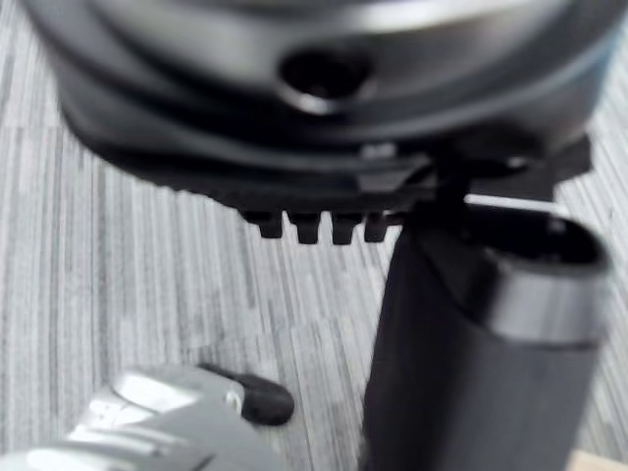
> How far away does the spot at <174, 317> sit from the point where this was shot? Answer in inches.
Approximately 20.6 inches.
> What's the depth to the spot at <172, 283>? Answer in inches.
Approximately 21.0 inches.
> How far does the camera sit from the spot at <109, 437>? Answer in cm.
Approximately 12.7 centimeters.
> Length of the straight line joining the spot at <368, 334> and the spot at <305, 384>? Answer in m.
Approximately 0.157 meters.
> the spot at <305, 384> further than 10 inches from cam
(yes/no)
Yes.
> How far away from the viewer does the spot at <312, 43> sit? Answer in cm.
Approximately 3.5 centimeters.
